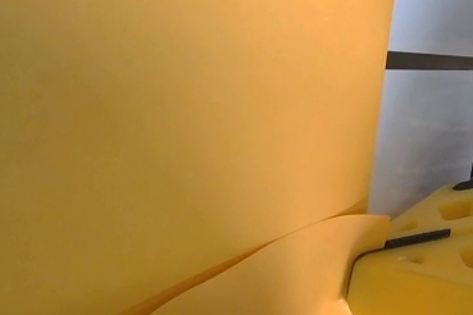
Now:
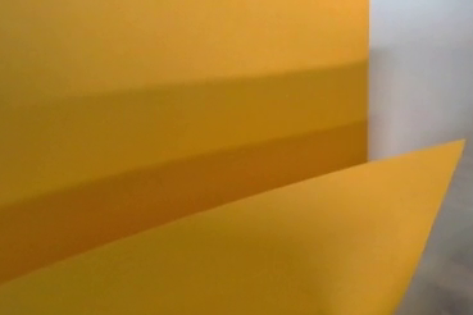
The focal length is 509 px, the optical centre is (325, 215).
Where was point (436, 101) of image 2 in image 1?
[409, 169]
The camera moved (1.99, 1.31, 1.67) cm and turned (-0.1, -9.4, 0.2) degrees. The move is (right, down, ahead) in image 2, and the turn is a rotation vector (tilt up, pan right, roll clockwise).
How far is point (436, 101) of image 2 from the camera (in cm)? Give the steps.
Same point in image 1: (409, 169)
Lens distortion: small
Corrected for the turn = (409, 169) rotated by (0.1, 9.4, -0.2) degrees = (498, 166)
Parallax in y = 166 - 101 = 65 px
Pixels from centre = 166 - 215 = -49 px
Depth = (focal length * move down - pixels from centre * move ahead) / parallax = (509 * 1.31 - (-49) * 1.67) / 65 = (666.79 - (-81.83)) / 65 = 748.62 / 65 = 11.5 cm
